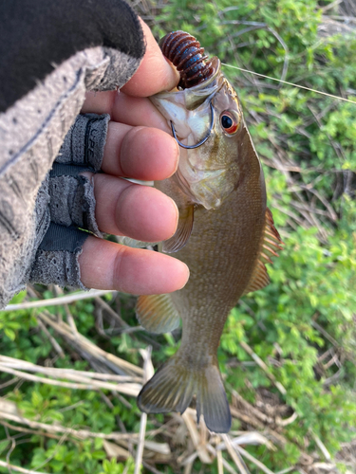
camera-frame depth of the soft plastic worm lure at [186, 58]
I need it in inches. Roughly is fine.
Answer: 5 inches
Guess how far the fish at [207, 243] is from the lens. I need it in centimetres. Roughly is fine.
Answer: 15 centimetres
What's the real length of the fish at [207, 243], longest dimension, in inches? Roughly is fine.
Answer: 5 inches
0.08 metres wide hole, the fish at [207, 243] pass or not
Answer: yep
